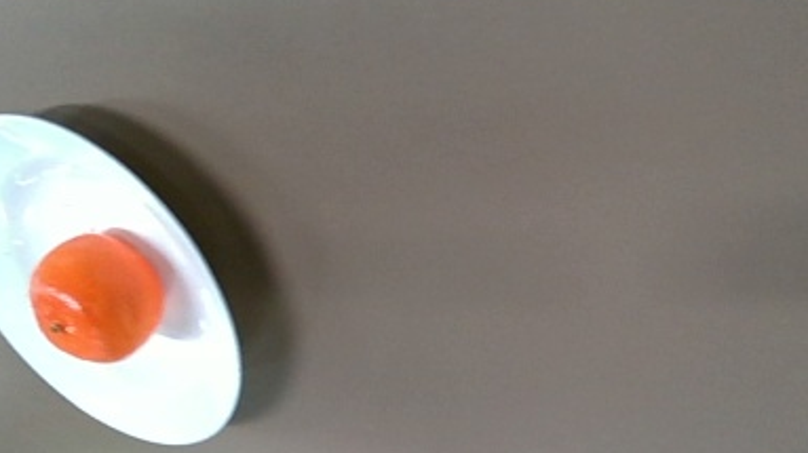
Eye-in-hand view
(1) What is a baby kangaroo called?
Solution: A joey
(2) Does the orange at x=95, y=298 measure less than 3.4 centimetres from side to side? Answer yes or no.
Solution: No
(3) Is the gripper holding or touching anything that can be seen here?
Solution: No, nothing visible
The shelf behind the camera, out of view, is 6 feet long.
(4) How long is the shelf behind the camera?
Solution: 6 feet
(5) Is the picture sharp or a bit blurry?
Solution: A bit blurry
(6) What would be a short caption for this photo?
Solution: Orange fruit on a white plate
